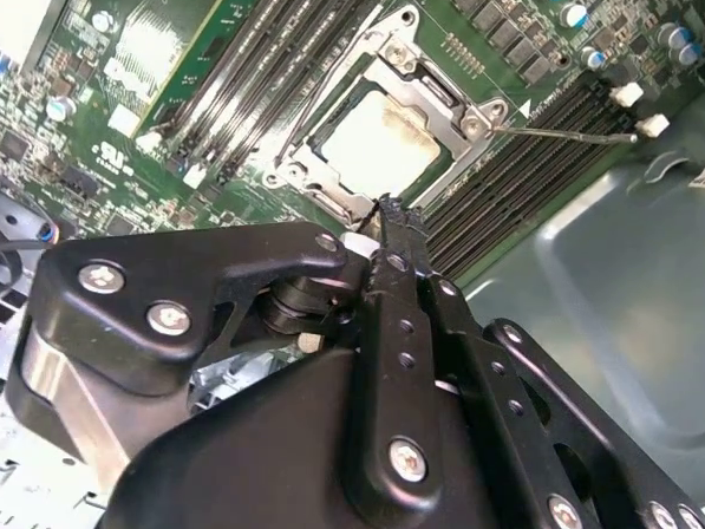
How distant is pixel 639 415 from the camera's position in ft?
0.495

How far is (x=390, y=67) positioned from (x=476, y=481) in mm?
166

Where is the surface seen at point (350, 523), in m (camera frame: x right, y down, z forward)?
(0.000, 0.032, 0.058)

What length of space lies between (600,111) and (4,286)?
32.8cm

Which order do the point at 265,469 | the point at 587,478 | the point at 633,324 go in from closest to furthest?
1. the point at 265,469
2. the point at 587,478
3. the point at 633,324

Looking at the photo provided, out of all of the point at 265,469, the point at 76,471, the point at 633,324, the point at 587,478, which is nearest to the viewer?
the point at 265,469

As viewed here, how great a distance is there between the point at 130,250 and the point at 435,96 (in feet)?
0.513

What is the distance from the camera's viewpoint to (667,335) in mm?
160

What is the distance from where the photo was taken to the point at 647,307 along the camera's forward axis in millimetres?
172

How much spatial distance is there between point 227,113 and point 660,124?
0.608 ft

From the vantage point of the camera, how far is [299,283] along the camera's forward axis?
0.106 metres

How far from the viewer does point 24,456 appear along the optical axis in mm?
218

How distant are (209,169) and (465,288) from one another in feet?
0.481

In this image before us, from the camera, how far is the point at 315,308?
11.1cm

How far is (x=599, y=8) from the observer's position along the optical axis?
0.183 meters

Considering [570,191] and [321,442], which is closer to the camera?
[321,442]

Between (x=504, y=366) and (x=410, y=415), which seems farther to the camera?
(x=504, y=366)

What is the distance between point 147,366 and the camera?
65 millimetres

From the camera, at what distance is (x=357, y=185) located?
0.724ft

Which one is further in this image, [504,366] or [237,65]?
[237,65]

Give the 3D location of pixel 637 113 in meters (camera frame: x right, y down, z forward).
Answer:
(0.119, -0.063, 0.190)

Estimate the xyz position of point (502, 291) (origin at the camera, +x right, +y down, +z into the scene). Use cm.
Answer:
(7.7, 1.4, 23.8)

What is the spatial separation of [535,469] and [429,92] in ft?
0.537
